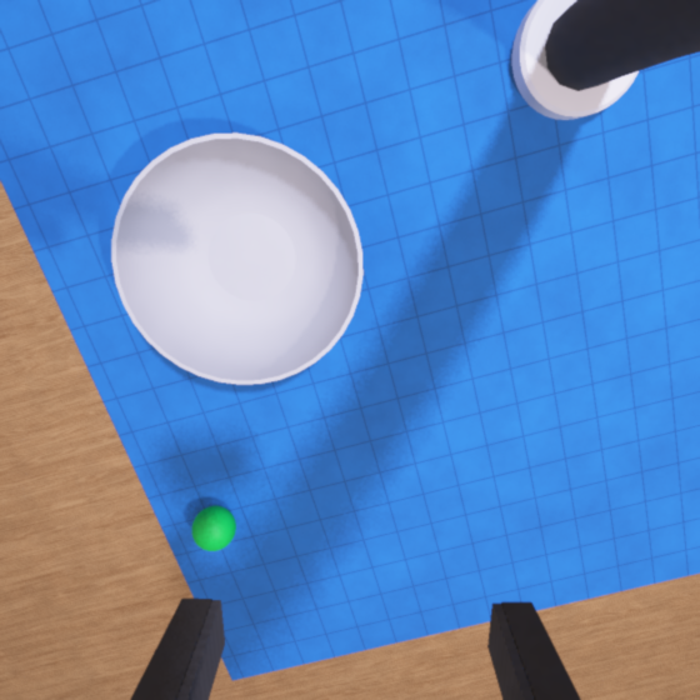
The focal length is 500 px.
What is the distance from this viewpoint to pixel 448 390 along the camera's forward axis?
17.71 inches

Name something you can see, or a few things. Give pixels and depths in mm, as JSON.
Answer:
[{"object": "ball", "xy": [214, 528], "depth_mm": 447}, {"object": "bowl", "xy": [236, 259], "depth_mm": 408}]

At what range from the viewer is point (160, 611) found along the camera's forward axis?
4.610ft

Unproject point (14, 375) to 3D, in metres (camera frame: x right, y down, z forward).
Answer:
(-0.796, 0.061, 1.190)

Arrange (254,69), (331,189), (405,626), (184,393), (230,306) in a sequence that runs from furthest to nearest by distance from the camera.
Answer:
1. (405,626)
2. (184,393)
3. (230,306)
4. (254,69)
5. (331,189)

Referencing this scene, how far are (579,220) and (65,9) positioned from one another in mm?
416

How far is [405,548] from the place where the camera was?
19.67 inches

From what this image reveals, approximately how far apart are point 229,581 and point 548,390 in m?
0.36

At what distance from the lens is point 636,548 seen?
1.656 ft

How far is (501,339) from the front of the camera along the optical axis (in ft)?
1.43

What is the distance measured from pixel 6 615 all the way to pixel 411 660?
1.16 meters

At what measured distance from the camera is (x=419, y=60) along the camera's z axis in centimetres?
37.1

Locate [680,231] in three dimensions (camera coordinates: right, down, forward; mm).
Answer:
(271, -97, 412)

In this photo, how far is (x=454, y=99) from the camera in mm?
379

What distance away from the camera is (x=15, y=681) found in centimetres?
147.2

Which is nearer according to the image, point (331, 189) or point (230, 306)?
point (331, 189)

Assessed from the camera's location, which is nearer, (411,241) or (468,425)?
(411,241)

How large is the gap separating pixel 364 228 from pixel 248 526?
0.999 feet
